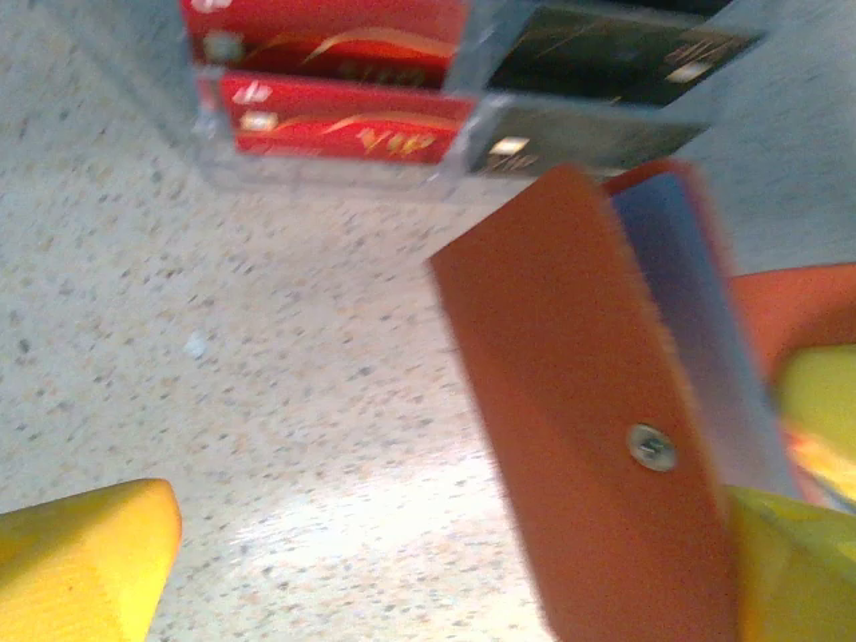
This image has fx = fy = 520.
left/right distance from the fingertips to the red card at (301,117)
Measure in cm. That's 4.9 cm left.
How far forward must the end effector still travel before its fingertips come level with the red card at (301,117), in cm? Something like 13.1 cm.
